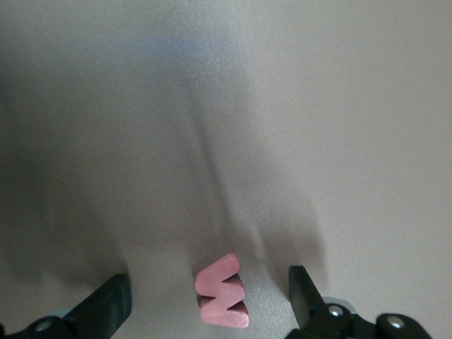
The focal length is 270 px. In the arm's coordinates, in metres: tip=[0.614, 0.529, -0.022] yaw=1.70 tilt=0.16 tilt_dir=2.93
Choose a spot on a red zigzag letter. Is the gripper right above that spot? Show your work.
Red zigzag letter: pixel (223, 310)
Where the gripper would land: (209, 270)
Gap right in the picture ≈ 0.007 m
Gap up in the picture ≈ -0.010 m
Picture right, in the arm's axes = (cos(yaw), sin(yaw)) = (cos(1.70), sin(1.70)) = (-0.129, 0.992)
Picture up, in the arm's axes = (-sin(yaw), cos(yaw)) = (-0.992, -0.129)
Move = gap right × picture right + gap up × picture up = 0.007 × (-0.129, 0.992) + (-0.010) × (-0.992, -0.129) = (0.009, 0.008) m
Goal = tip + move = (0.614, 0.529) + (0.009, 0.008) = (0.623, 0.537) m
Length of the move = √(0.009² + 0.008²) = 0.012 m
Lined up (within 0.02 m)? 0.012 < 0.02, so yes
